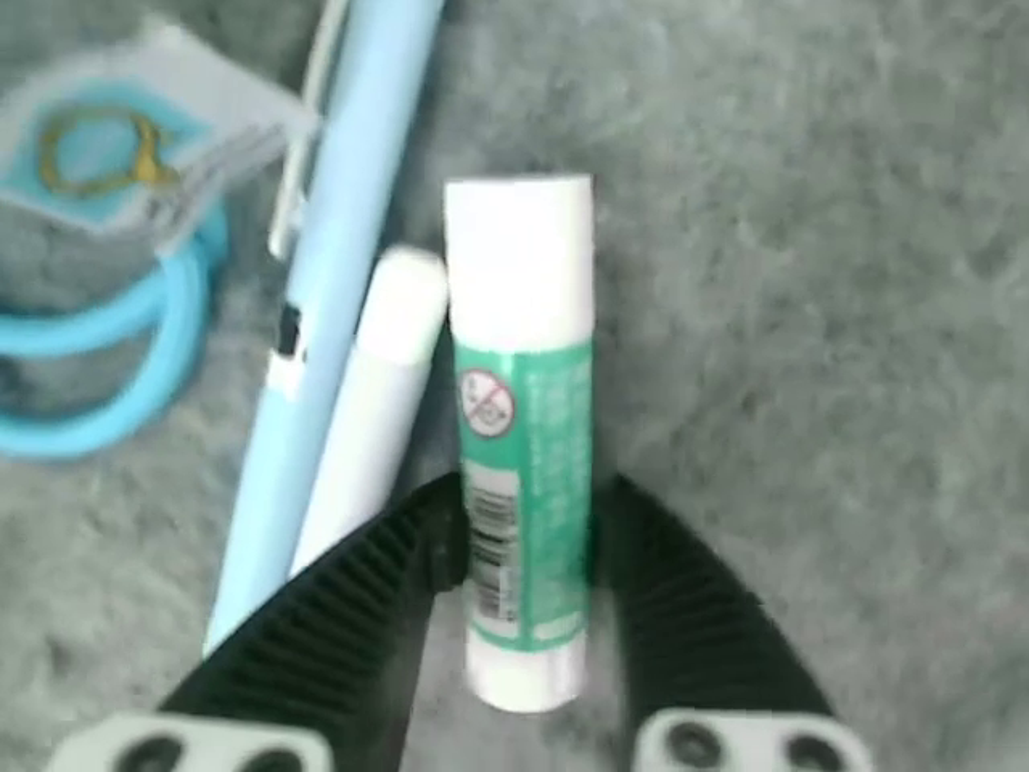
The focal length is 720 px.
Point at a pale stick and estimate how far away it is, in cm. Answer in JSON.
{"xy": [378, 404], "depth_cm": 10.7}
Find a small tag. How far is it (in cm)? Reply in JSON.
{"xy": [147, 131], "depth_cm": 7.5}
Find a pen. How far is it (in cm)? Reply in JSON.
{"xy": [330, 242], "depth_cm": 10.1}
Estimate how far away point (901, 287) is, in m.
0.109
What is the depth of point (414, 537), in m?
0.105
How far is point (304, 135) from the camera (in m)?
0.096
